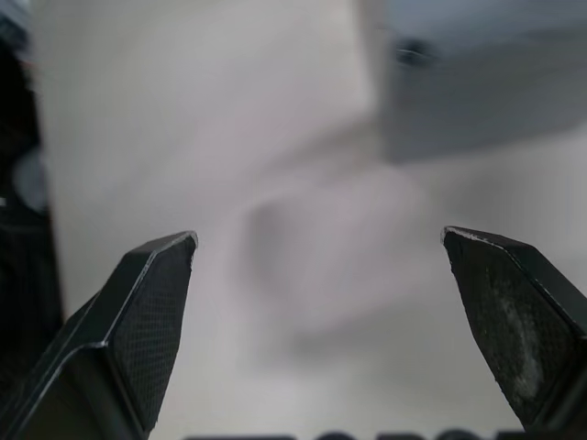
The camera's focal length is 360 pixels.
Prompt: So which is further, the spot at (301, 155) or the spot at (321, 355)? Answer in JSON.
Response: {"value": "spot at (301, 155)"}

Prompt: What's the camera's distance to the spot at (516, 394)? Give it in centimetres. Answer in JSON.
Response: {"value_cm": 7.0}

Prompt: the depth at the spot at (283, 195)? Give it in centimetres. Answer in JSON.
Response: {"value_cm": 14.1}

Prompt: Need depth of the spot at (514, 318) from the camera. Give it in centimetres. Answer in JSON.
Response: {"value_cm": 7.0}

